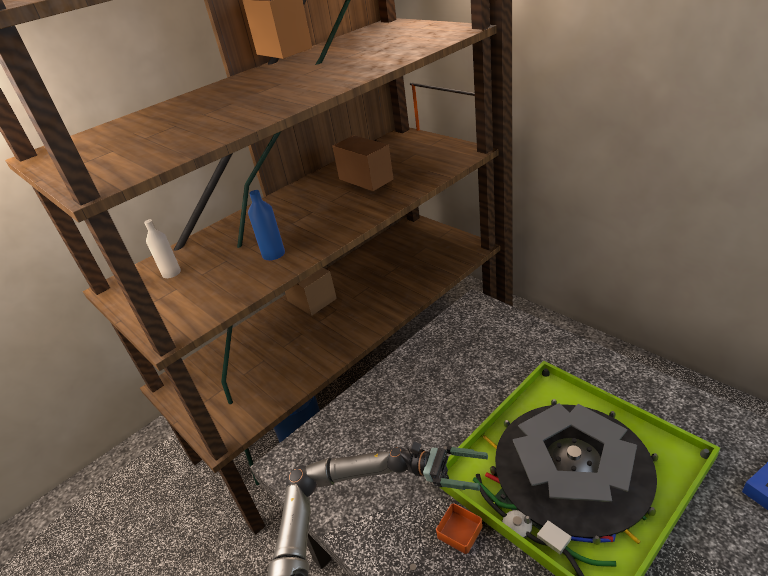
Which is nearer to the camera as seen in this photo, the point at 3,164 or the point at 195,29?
the point at 3,164

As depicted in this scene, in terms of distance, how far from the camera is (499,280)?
3.410 m

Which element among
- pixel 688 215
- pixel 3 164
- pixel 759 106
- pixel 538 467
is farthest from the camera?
pixel 688 215

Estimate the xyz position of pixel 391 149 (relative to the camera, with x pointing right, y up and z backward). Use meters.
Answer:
(0.042, 0.768, -3.077)

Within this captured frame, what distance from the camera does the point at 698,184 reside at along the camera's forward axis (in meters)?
2.517

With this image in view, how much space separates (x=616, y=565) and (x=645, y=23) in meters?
2.090

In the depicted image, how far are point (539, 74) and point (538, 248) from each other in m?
1.047

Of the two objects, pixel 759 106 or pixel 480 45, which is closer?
pixel 759 106

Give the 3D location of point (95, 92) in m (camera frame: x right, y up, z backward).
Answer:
(-1.294, 0.877, -2.490)

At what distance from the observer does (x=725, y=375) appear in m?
2.926

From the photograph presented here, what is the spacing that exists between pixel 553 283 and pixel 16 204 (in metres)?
2.885

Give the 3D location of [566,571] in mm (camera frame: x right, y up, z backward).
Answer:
(518, -804, -1575)

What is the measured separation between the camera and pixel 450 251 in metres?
3.269

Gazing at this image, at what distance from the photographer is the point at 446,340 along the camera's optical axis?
2.475 metres

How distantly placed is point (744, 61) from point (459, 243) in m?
1.625

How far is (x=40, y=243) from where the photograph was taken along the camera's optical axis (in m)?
2.551

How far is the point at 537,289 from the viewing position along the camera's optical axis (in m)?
3.602

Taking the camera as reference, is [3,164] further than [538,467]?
Yes

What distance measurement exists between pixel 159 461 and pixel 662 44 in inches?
126.35

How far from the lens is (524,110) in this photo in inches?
117.22

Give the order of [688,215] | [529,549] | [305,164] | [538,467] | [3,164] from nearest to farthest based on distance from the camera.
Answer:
1. [529,549]
2. [538,467]
3. [3,164]
4. [688,215]
5. [305,164]

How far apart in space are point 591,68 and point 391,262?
4.723 ft

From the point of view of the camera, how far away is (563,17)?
2.568 meters
